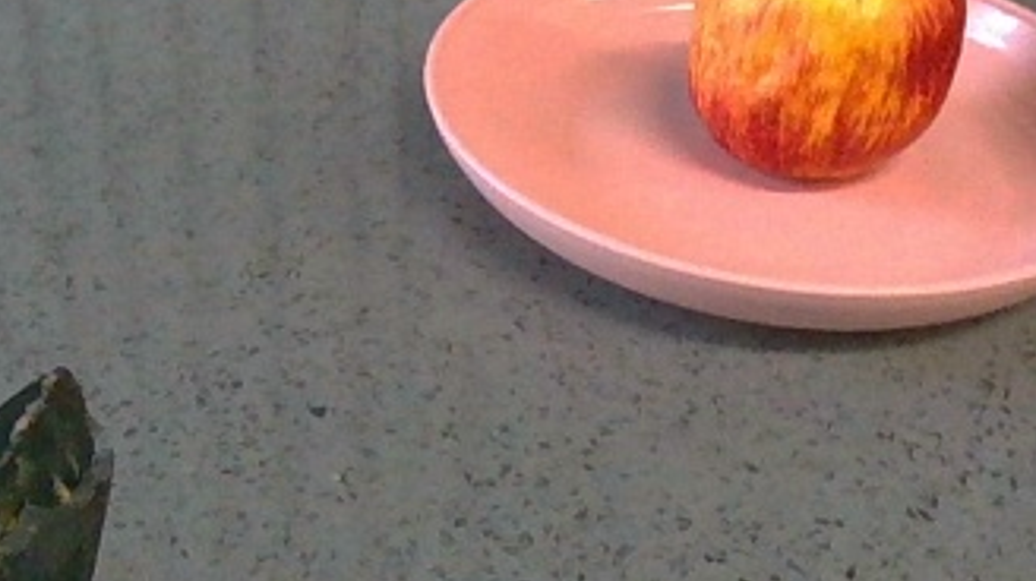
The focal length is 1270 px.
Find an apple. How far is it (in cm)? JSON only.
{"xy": [825, 26], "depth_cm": 29.9}
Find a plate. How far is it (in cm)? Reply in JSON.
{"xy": [554, 74], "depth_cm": 38.1}
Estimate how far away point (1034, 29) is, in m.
0.376
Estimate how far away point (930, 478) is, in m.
0.252
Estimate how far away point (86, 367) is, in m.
0.278
